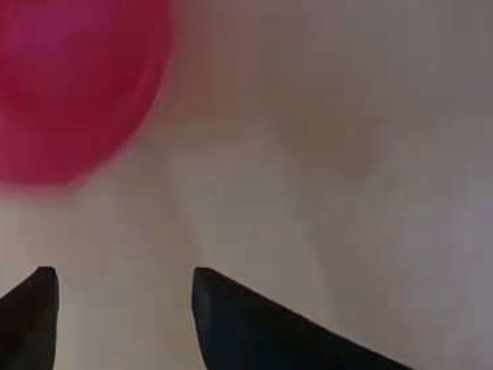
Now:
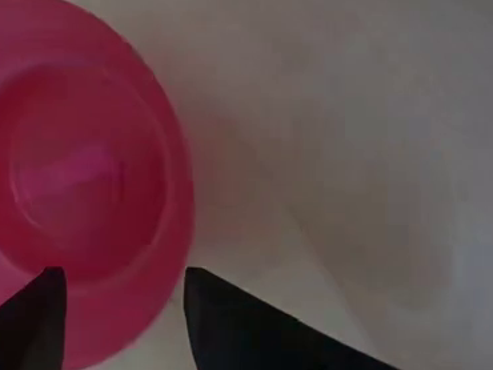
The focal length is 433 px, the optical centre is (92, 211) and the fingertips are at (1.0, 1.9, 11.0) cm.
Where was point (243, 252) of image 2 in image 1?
[203, 125]
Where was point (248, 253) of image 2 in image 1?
[207, 127]
